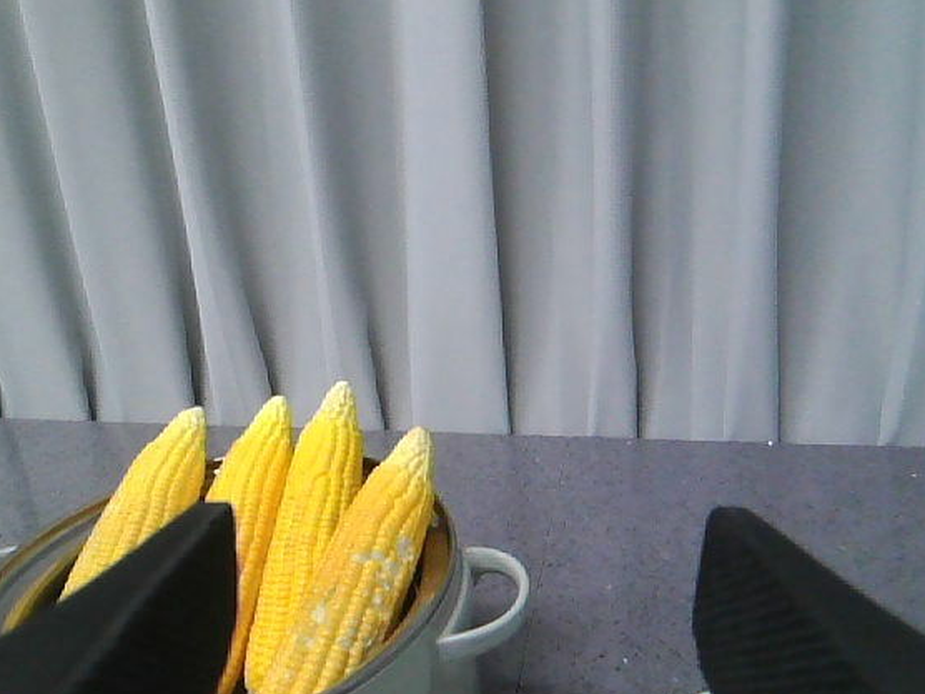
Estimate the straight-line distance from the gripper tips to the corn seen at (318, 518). The corn seen at (318, 518) sits 0.345m from the gripper's fingertips.
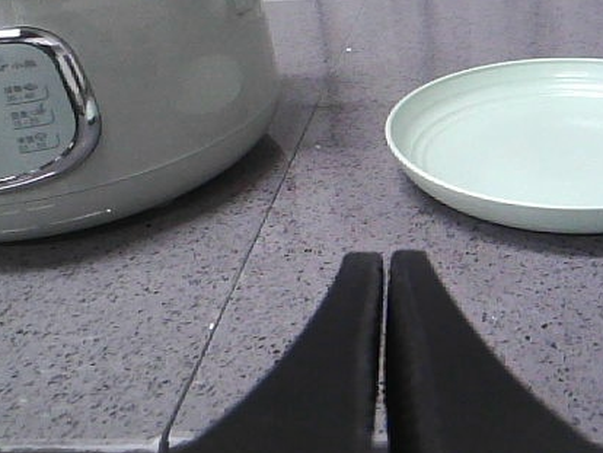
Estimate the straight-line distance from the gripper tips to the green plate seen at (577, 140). The green plate seen at (577, 140) sits 0.319m from the gripper's fingertips.
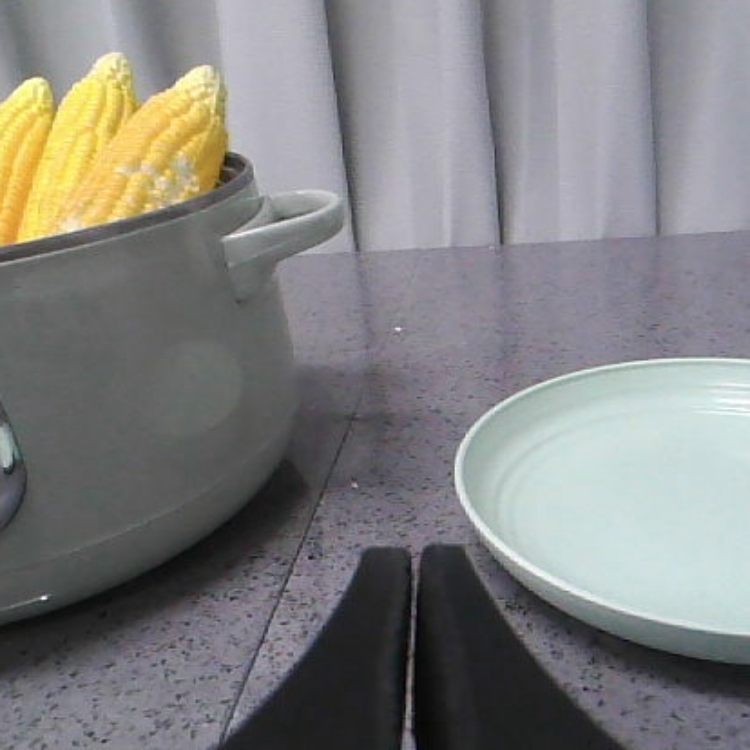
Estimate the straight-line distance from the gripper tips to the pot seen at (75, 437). The pot seen at (75, 437) sits 0.193m from the gripper's fingertips.
